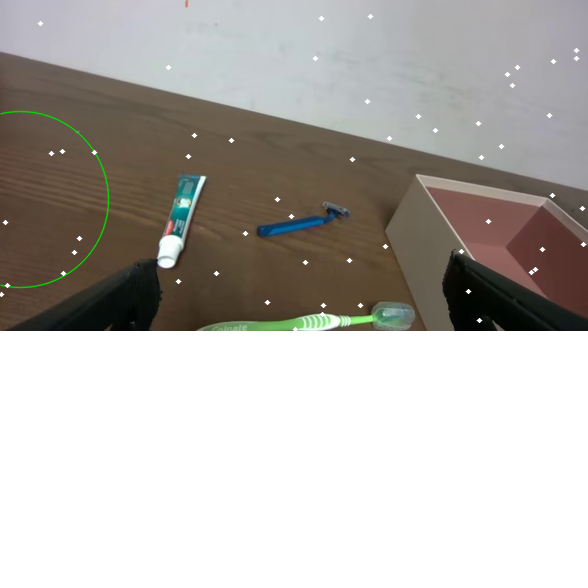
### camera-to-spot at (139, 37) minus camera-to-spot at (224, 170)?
11.9 cm

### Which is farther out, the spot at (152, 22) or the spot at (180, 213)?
the spot at (152, 22)

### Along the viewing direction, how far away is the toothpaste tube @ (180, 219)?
29.5 cm

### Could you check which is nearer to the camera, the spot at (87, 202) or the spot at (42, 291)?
the spot at (42, 291)

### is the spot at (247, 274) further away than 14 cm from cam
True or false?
true

